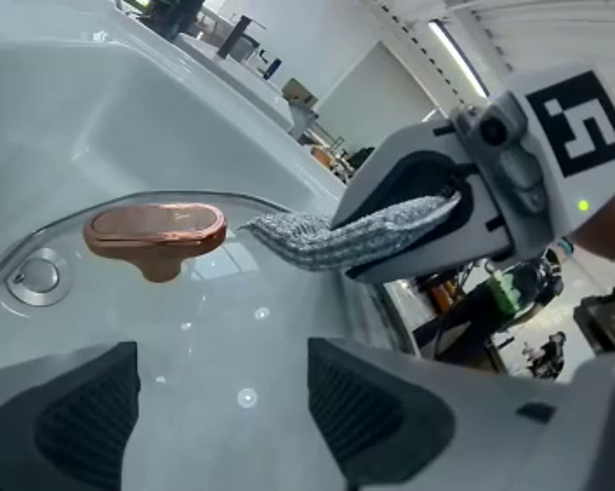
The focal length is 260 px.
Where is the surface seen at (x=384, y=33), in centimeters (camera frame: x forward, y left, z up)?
(346.1, -144.1, 318.8)

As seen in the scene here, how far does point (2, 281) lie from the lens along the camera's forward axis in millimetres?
122

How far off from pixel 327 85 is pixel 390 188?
4.47 meters

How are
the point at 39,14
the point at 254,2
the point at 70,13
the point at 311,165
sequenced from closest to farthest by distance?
the point at 39,14 → the point at 70,13 → the point at 311,165 → the point at 254,2

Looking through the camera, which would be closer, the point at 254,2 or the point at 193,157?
the point at 193,157

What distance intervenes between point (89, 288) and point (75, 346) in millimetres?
57

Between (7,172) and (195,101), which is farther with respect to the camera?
(195,101)

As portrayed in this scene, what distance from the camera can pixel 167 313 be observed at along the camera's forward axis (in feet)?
0.79

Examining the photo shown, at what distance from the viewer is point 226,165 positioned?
0.30m

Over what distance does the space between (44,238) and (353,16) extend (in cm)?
471.6

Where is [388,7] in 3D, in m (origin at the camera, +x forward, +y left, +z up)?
(3.149, -1.503, 3.441)

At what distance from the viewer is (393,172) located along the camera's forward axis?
0.576 ft

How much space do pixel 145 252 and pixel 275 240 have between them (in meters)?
0.08

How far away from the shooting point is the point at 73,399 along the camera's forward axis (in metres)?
0.04

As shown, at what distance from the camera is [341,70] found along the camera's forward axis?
147.42 inches

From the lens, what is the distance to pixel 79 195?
0.690ft

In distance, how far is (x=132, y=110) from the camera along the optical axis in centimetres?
23.4

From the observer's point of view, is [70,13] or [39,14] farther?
[70,13]

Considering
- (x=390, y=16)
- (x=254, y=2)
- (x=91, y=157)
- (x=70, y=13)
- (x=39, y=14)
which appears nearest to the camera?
(x=39, y=14)

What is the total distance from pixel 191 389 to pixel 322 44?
4.55 m

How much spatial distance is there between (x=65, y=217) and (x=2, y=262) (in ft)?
0.27

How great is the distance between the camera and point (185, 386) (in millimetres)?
215

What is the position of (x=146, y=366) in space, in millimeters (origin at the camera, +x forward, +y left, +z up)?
(198, 136, -117)
